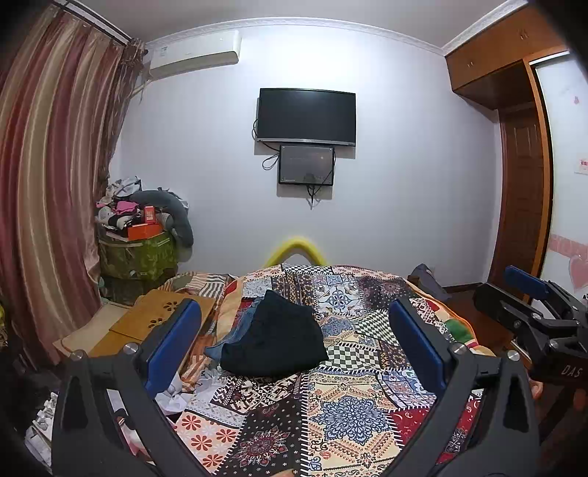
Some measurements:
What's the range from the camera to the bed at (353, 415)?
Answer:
Relative to the camera, the bed at (353, 415) sits at a depth of 0.28 m.
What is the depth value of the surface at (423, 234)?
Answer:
The distance between the camera and the surface at (423, 234) comes out to 1.77 m.
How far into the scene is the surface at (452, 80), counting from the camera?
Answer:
In this image, the depth of the surface at (452, 80) is roughly 1.38 m.
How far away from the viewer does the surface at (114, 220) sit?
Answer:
Relative to the camera, the surface at (114, 220) sits at a depth of 1.21 m.
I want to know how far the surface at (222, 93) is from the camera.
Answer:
The surface at (222, 93) has a depth from the camera of 1.48 m.
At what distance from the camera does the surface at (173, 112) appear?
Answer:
The surface at (173, 112) lies at roughly 1.49 m from the camera.
